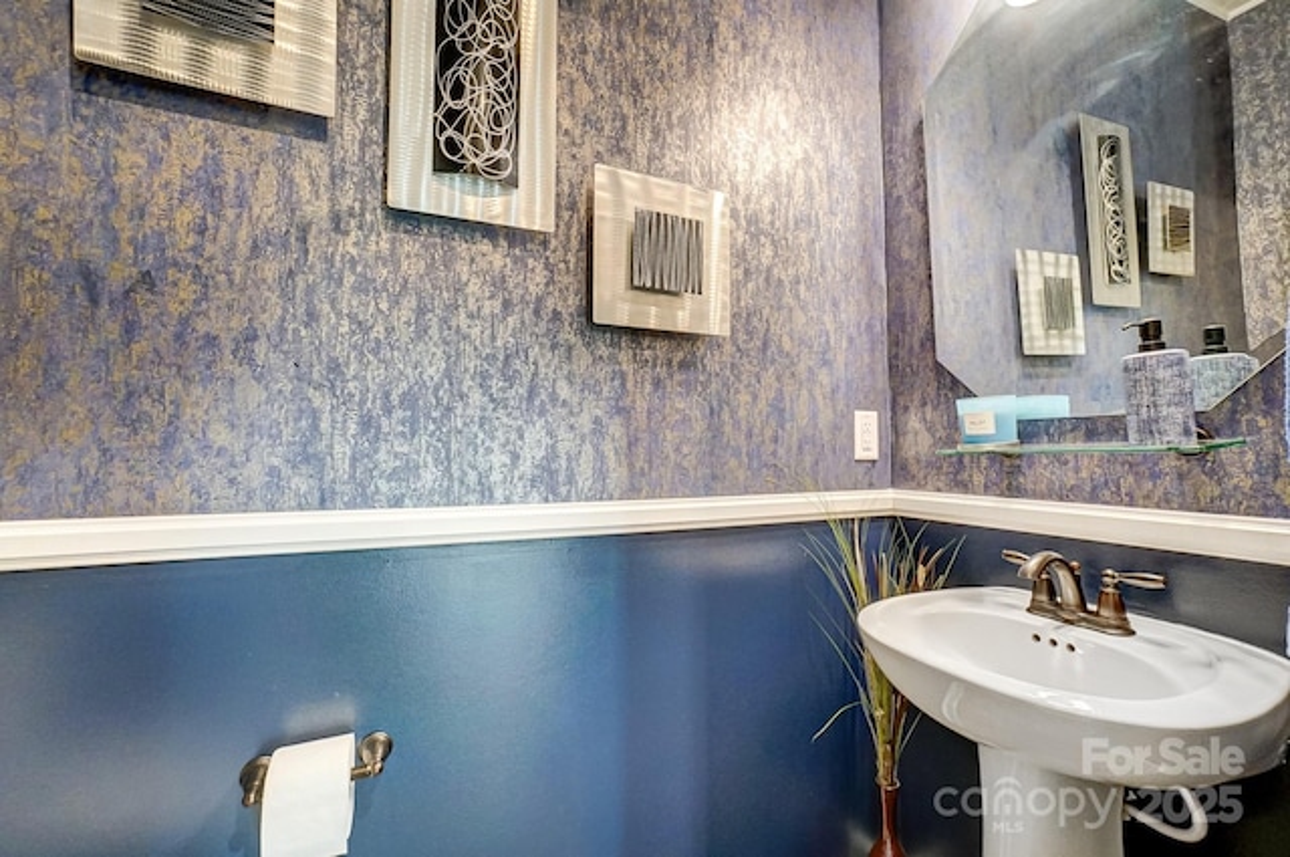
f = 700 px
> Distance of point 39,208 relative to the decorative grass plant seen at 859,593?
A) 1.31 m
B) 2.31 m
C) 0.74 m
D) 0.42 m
A)
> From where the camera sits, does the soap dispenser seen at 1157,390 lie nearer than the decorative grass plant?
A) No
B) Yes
B)
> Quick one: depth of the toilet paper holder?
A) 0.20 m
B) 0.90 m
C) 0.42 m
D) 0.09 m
B)
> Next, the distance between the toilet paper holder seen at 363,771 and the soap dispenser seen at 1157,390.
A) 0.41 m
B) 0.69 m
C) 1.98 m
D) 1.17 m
D)
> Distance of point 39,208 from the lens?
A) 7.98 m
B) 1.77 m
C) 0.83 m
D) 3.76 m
C)
